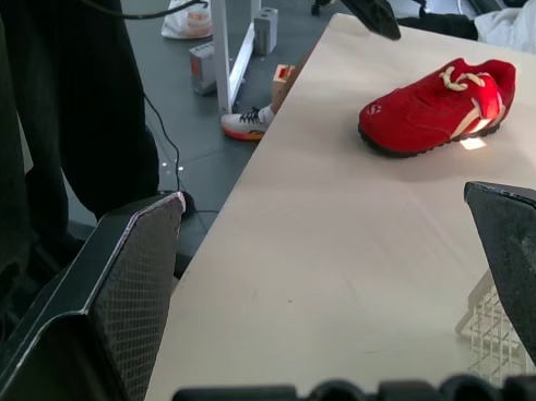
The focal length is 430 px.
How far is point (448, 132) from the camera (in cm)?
39.1
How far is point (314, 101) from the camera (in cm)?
45.9
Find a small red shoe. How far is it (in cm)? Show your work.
Pixel: (459, 102)
Endpoints: (358, 129), (515, 85)
Span in the image = √((515 − 358)² + (129 − 85)²) = 163 px
True span ≈ 15.6 cm
Distance = focal length × true span ÷ span in the image = 430 × 15.6 ÷ 163 = 41.2 cm
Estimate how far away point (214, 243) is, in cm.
33.0
